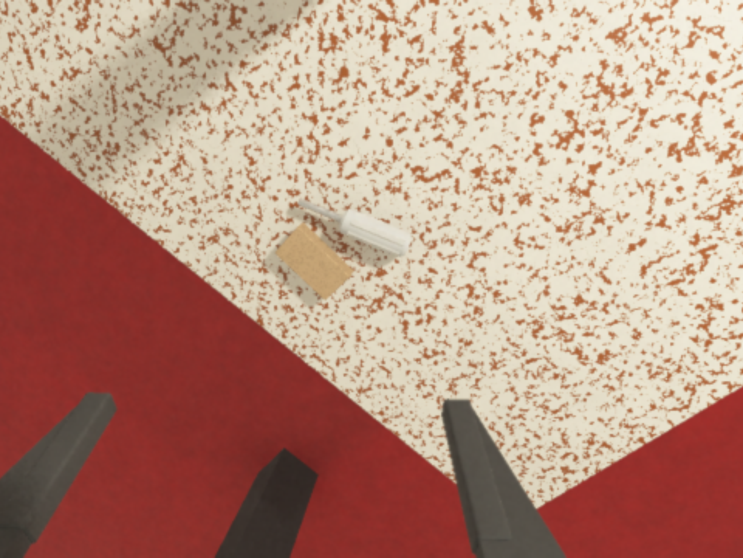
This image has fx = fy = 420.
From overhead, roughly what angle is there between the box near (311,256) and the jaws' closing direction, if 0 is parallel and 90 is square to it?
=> 42°.
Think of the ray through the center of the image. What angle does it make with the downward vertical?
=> 22°.
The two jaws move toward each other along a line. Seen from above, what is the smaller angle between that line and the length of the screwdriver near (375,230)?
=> 20°.
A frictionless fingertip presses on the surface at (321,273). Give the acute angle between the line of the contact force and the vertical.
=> 0°.
